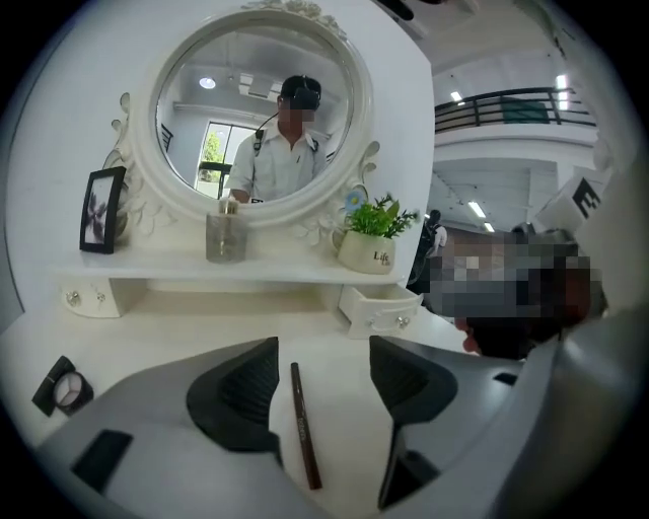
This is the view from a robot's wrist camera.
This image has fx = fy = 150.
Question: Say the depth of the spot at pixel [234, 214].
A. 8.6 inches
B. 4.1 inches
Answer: A.

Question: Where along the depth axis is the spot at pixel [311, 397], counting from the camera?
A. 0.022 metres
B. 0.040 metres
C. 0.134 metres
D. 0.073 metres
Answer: C.

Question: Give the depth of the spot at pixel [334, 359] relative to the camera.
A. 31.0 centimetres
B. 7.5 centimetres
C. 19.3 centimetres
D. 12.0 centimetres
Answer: C.

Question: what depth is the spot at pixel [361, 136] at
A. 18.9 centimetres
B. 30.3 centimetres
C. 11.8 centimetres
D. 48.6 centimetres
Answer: B.

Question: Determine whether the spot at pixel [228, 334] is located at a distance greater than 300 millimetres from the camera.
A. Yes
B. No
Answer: B.

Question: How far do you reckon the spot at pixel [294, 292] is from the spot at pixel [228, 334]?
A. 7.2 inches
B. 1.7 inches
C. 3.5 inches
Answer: A.

